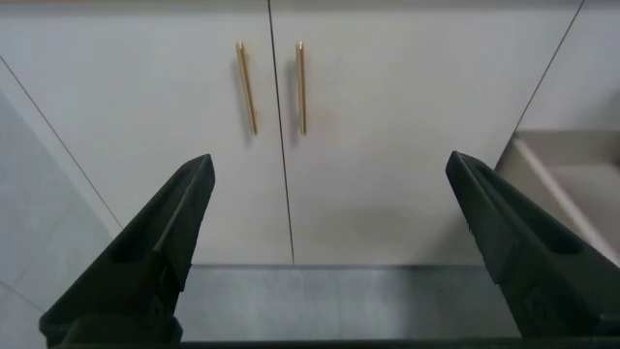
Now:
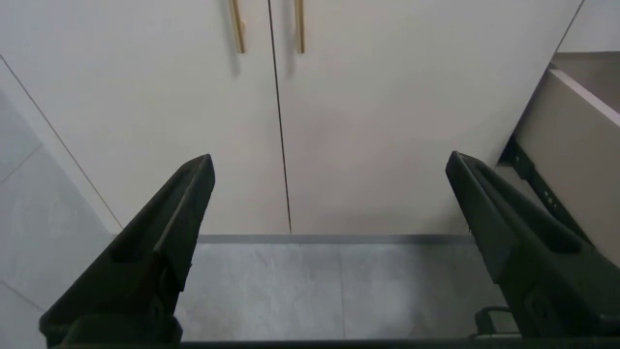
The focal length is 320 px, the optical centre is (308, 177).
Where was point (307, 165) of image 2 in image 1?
[308, 211]
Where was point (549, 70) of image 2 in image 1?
[513, 138]
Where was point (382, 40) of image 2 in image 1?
[370, 121]
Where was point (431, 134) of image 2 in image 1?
[415, 187]
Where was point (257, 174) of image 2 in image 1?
[264, 217]
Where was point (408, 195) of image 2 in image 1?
[397, 233]
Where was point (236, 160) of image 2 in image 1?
[247, 207]
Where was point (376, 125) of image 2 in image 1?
[367, 181]
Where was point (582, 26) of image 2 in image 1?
[536, 111]
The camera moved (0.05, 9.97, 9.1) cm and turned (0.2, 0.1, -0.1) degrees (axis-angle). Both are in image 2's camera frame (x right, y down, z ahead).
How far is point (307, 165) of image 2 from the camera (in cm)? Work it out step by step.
Match in image 1: (308, 211)
Lens distortion: small
With the camera's turn undone = (308, 211) rotated by (-0.2, -0.1, 0.1) degrees = (307, 212)
Shift in y = 212 - 165 = 47 px
Pixels from centre = 212 - 177 = 35 px
Depth = (focal length * move down - pixels from centre * move ahead) / shift = (320 * 9.97 - 35 * 9.1) / 47 = (3190.4 - 318.5) / 47 = 2871.9 / 47 = 61.1 cm
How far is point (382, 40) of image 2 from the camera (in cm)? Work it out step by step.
Match in image 1: (370, 121)
Lens distortion: small
With the camera's turn undone = (370, 121) rotated by (-0.2, -0.1, 0.1) degrees = (369, 122)
Shift in y = 122 - 40 = 82 px
Pixels from centre = 122 - 177 = -55 px
Depth = (focal length * move down - pixels from centre * move ahead) / shift = (320 * 9.97 - (-55) * 9.1) / 82 = (3190.4 - (-500.5)) / 82 = 3690.9 / 82 = 45.0 cm
